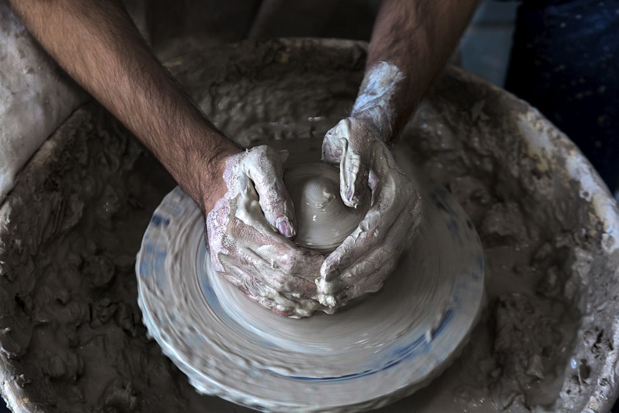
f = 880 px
The lump of clay sits 83.5 cm from the camera.
